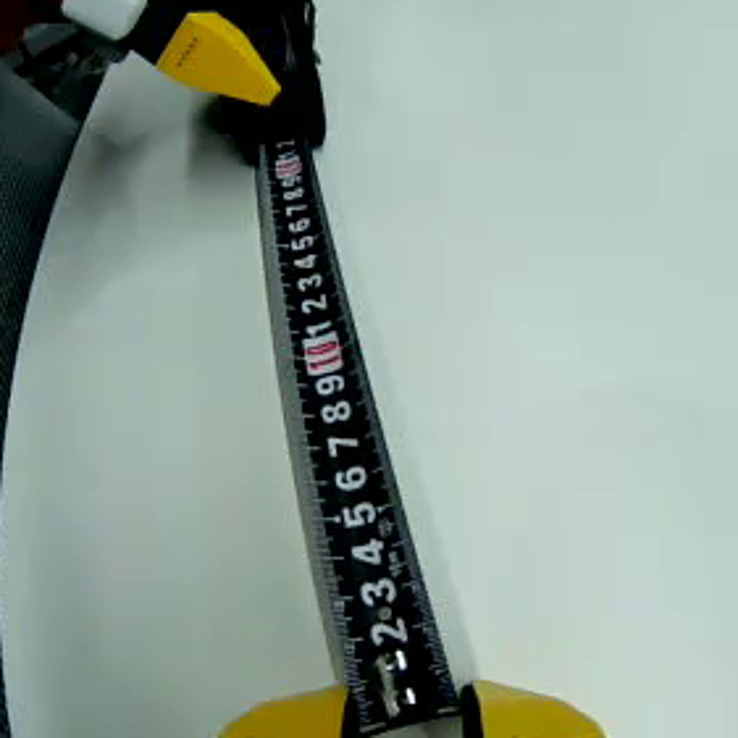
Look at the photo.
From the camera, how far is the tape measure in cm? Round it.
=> 12 cm
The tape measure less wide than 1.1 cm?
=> no
